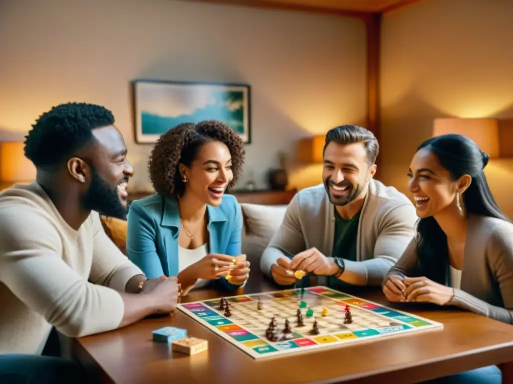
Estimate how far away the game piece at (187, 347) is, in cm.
137.3
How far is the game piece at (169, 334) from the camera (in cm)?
145.5
